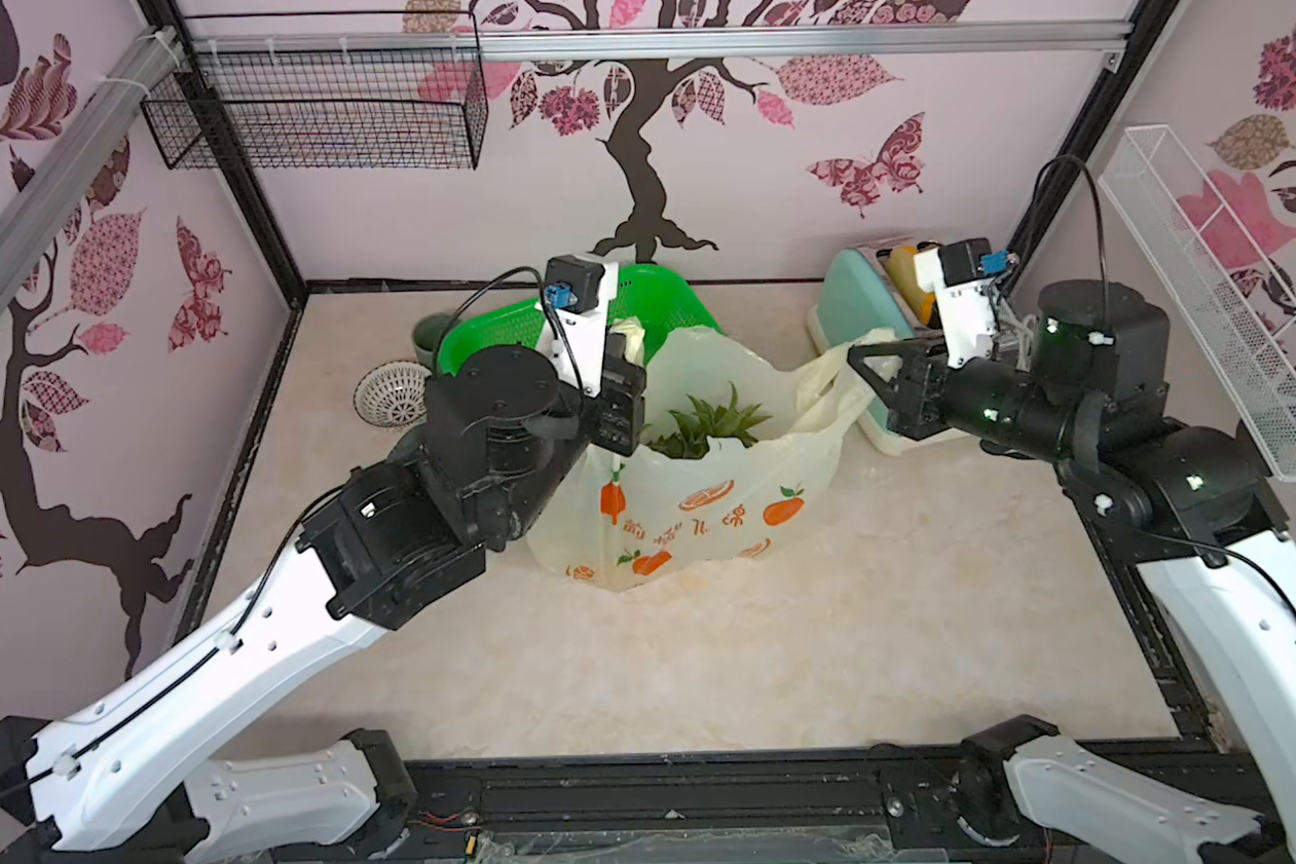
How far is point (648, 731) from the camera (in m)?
0.806
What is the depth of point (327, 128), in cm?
95.3
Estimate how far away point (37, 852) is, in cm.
36.4
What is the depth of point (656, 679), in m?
0.846
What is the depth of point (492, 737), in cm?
80.7
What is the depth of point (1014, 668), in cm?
85.0
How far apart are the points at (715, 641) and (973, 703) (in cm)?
28.7
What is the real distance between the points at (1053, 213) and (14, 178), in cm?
130.6
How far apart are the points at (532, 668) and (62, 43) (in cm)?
83.1
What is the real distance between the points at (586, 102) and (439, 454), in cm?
73.6
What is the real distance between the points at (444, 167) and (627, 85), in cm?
29.2
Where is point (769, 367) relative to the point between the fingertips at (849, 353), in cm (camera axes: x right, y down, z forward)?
-4.5, 1.4, 11.6
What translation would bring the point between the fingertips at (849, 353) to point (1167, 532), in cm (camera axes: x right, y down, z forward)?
10.9, 10.1, -22.3
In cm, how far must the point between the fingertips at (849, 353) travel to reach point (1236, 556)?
29.6
